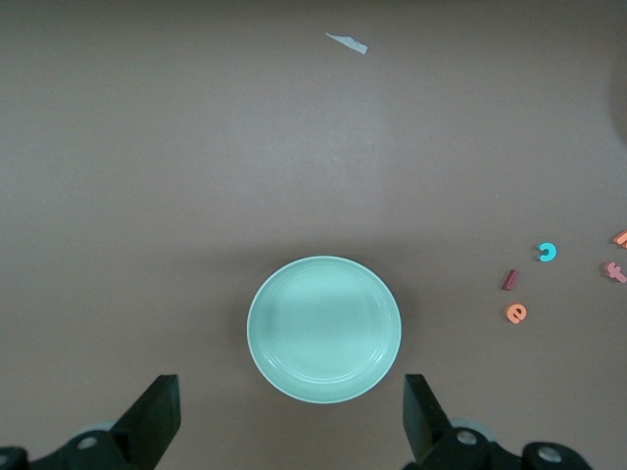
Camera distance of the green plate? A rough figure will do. The estimated depth of the green plate from the camera is 50 cm.
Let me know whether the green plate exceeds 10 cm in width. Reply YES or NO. YES
